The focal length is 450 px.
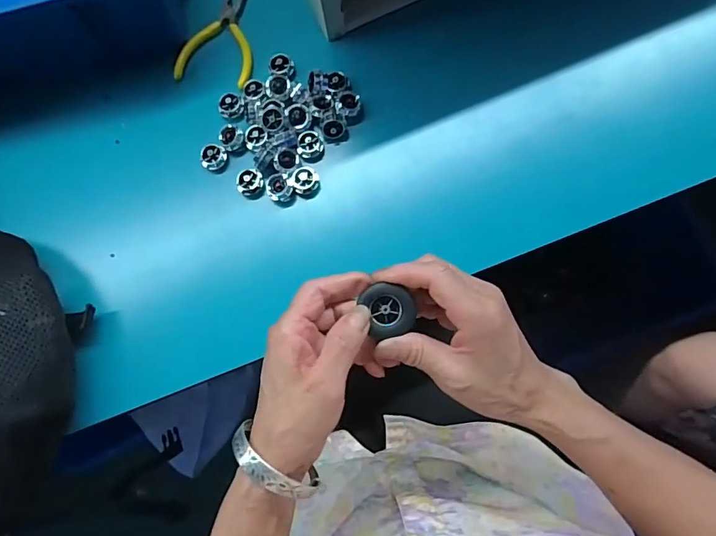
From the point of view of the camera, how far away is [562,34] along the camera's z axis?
0.45m

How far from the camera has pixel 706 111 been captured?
423 millimetres

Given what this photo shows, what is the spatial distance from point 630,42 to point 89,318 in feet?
1.84

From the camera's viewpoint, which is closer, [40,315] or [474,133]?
[40,315]

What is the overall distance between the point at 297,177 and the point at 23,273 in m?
0.26

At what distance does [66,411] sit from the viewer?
0.38 meters

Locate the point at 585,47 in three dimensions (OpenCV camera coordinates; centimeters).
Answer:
(21.0, -20.6, 44.7)

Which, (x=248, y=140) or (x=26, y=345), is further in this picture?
(x=248, y=140)

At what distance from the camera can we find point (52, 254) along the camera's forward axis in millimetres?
425

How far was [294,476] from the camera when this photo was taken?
264mm

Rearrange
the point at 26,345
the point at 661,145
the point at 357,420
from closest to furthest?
the point at 26,345 < the point at 661,145 < the point at 357,420

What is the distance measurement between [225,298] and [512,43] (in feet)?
1.21

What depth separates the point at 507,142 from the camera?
0.44 metres

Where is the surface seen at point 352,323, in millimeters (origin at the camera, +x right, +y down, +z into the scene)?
(-5, 34, 278)

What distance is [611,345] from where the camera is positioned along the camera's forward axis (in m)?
1.01

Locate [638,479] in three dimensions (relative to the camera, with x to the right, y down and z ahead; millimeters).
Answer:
(172, 131, 289)

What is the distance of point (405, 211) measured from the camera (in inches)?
16.83

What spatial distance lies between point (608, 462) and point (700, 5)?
16.35 inches

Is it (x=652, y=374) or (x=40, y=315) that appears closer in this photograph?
(x=40, y=315)

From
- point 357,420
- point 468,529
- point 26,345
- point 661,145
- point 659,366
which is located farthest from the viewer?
point 659,366

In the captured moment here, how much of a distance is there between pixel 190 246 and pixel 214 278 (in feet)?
0.13

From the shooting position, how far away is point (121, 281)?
0.43m

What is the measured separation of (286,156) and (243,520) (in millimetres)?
303
